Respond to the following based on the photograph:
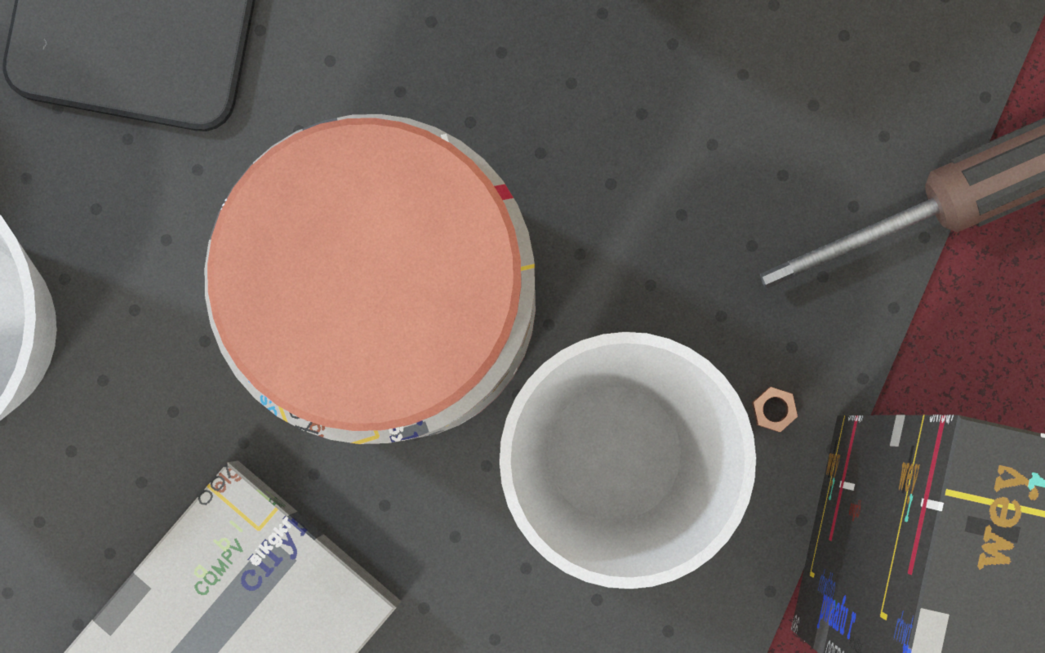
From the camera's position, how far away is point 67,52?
27.04 inches

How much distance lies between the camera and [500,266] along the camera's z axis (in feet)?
1.795

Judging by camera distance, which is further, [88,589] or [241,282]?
[88,589]

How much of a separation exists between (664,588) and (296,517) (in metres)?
0.121

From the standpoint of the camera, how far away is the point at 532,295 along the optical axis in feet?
1.858

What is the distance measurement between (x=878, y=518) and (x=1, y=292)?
0.298 meters

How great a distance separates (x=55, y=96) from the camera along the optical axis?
27.03 inches

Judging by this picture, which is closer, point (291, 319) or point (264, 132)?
point (291, 319)

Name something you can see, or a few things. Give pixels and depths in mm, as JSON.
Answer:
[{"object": "nut", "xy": [788, 404], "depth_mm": 682}]

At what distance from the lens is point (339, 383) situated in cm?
54.6

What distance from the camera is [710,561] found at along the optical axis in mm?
686

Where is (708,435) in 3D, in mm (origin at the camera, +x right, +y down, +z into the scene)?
(55, 32, 630)

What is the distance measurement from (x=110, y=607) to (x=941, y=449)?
286mm

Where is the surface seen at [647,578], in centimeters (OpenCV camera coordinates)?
(3.4, 6.9, 57.8)

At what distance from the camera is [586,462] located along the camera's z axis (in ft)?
2.244

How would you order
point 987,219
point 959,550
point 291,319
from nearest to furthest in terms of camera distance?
point 959,550, point 291,319, point 987,219

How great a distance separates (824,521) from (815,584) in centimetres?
2.2

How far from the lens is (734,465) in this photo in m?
0.593
